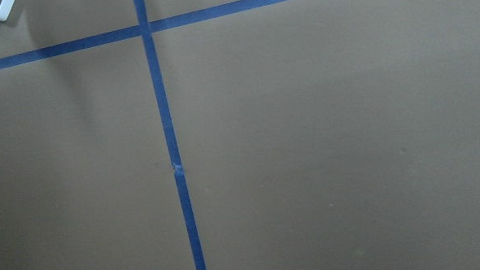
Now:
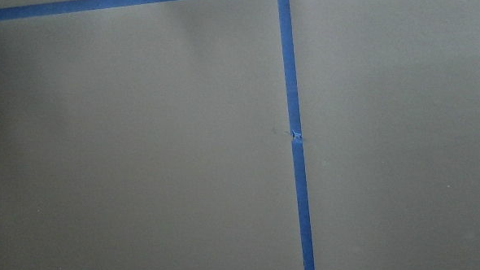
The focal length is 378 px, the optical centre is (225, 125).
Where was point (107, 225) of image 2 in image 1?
[20, 261]
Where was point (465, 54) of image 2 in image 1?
[329, 75]
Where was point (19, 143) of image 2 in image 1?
out of view
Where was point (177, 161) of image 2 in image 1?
[73, 199]
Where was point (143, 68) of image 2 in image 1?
[34, 119]
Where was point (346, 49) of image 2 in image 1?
[212, 83]
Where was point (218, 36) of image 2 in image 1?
[95, 83]
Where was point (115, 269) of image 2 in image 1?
out of view
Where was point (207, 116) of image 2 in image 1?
[94, 157]
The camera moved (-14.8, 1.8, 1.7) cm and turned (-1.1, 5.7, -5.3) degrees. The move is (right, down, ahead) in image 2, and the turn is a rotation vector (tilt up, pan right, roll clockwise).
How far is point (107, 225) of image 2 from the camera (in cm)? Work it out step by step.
In image 1: (20, 261)
Lens distortion: small
With the camera's turn undone = (20, 261) rotated by (1.1, -5.7, 5.3) degrees = (-42, 239)
Shift in x = -42 - 107 = -149 px
Pixels from centre = -42 - 225 = -267 px
Depth = (focal length × move right - pixels from centre × move ahead) / shift = (378 × (-14.8) - (-267) × 1.7) / (-149) = (-5594.4 - (-453.9)) / (-149) = -5140.5 / (-149) = 34.5 cm
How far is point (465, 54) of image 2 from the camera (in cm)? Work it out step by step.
In image 1: (329, 75)
Lens distortion: small
With the camera's turn undone = (329, 75) rotated by (1.1, -5.7, 5.3) degrees = (294, 77)
Shift in x = 294 - 465 = -171 px
Pixels from centre = 294 - 225 = 69 px
Depth = (focal length × move right - pixels from centre × move ahead) / shift = (378 × (-14.8) - 69 × 1.7) / (-171) = (-5594.4 - 117.3) / (-171) = -5711.7 / (-171) = 33.4 cm
